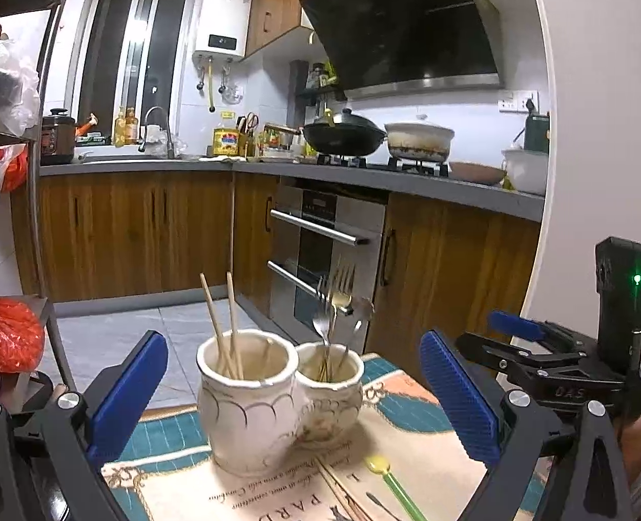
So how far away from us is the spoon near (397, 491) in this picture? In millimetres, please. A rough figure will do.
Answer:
245
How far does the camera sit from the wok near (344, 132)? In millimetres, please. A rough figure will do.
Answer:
1166
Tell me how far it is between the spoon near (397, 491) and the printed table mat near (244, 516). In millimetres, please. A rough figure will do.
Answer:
149
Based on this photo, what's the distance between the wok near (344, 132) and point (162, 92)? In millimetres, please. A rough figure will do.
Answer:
1478
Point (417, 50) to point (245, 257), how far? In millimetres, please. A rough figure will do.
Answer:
1271
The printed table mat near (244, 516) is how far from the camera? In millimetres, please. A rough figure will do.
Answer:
205
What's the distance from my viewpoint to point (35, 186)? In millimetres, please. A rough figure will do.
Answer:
494
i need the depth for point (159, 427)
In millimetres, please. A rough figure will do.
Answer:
280
